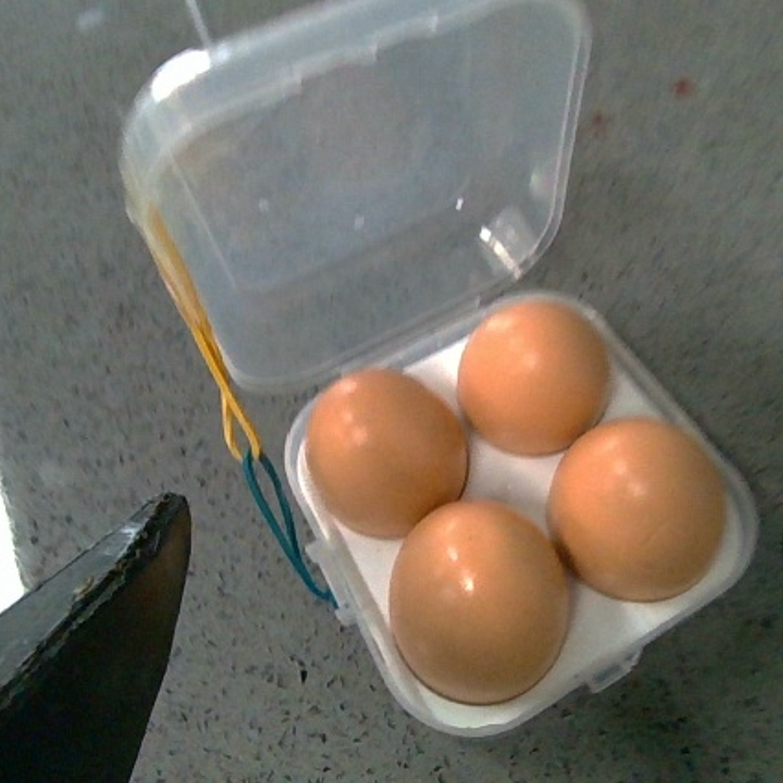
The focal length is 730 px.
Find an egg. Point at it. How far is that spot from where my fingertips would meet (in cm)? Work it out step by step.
Where the fingertips would meet: pixel (472, 515), depth ≈ 10.0 cm
Egg: pixel (480, 581), depth ≈ 15.3 cm
Forward = object depth - fingertip depth = 15.3 - 10.0 = 5.3 cm
Right of the fingertips ≈ 0.6 cm
Down from the fingertips ≈ 2.6 cm
Distance = sqrt(forward^2 + right^2 + down^2) = sqrt(5.3^2 + 0.6^2 + 2.6^2) = 5.9 cm
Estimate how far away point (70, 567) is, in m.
0.081
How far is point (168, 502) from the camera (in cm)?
9.4
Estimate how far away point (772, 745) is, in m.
0.182
